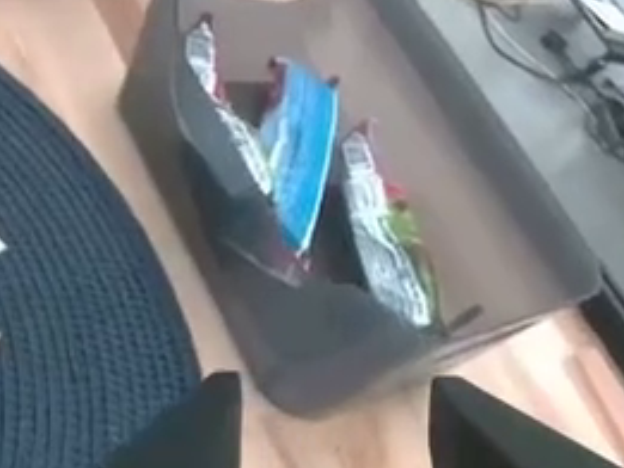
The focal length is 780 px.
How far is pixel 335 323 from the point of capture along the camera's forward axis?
0.873 feet

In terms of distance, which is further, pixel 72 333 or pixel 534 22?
pixel 534 22

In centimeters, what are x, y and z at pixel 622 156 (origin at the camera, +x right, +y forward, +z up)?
(119.1, 308.9, 29.6)

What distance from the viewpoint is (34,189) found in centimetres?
29.3

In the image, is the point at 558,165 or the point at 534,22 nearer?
the point at 558,165

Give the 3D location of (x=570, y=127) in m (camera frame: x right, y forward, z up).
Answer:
(0.957, 2.986, 0.393)

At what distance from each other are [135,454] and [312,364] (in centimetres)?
20.5

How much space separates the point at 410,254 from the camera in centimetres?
33.4

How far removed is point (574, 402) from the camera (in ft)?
1.329

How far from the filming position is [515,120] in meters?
2.785

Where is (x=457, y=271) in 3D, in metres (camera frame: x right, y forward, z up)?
(0.070, 0.383, -0.018)

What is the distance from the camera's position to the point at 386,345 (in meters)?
0.258

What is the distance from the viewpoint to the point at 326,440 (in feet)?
0.980

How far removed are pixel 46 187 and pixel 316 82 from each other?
0.468ft

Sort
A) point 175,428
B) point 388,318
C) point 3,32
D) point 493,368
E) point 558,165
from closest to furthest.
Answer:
point 175,428, point 388,318, point 3,32, point 493,368, point 558,165

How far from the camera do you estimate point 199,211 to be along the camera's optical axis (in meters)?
0.314

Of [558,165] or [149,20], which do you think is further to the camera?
[558,165]

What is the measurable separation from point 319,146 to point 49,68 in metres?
0.124

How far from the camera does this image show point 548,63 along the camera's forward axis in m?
3.246

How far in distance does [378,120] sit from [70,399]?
225mm

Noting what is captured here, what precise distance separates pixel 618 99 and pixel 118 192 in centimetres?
324.0

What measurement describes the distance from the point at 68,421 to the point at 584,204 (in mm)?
2644

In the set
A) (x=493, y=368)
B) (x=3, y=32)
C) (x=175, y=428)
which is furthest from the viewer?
(x=493, y=368)
